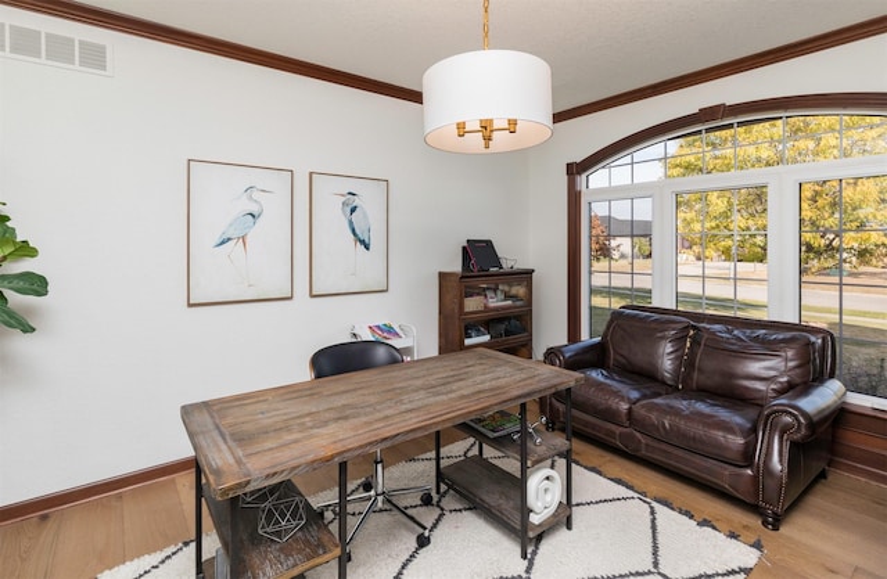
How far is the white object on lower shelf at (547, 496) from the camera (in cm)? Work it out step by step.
Edges: (541, 468), (541, 523)
Real size ≈ 24.9 cm
Size in pixels = 523 - 468 = 55 px
Focal length ≈ 460 px
Depth = focal length × real size / size in pixels = 460 × 24.9 / 55 = 208.3 cm
